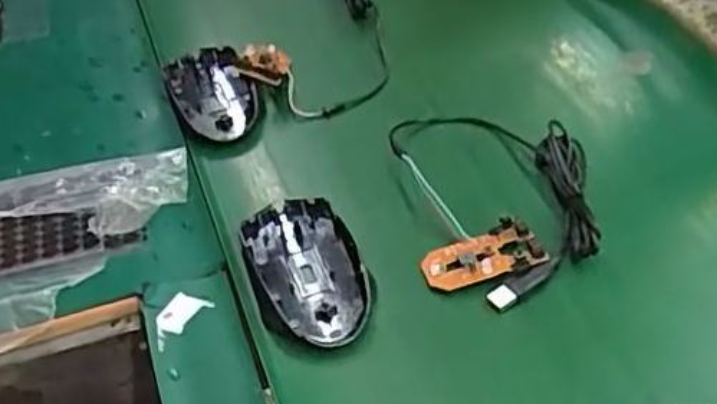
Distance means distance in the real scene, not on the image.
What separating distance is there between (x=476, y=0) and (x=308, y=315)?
1.629 ft

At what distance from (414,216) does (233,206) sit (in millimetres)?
120

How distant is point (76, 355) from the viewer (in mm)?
506

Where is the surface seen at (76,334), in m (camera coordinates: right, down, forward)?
(-0.164, 0.077, 0.458)

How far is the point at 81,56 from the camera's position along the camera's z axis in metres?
0.64

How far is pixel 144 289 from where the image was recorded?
17.72 inches

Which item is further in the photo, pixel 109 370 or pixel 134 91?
pixel 134 91

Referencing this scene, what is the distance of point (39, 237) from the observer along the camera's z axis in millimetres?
486

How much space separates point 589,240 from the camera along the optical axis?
0.46m

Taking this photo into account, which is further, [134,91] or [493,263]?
[134,91]

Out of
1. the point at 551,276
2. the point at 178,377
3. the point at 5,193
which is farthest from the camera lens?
the point at 5,193

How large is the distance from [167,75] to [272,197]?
16.0 cm

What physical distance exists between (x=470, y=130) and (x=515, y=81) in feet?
0.47

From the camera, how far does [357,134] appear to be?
57.0 centimetres

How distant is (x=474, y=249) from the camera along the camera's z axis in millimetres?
476

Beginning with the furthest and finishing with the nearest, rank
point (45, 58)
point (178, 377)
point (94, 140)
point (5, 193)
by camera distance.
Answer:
point (45, 58)
point (94, 140)
point (5, 193)
point (178, 377)

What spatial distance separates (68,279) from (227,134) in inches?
6.49

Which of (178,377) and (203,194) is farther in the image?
(203,194)

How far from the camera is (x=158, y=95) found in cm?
60.6

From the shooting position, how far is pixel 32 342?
451mm

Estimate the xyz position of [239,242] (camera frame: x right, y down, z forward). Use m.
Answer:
(-0.074, 0.025, 0.493)

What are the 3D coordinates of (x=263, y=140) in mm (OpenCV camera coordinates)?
(-68, -44, 574)

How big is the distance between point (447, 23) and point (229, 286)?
47.3 cm
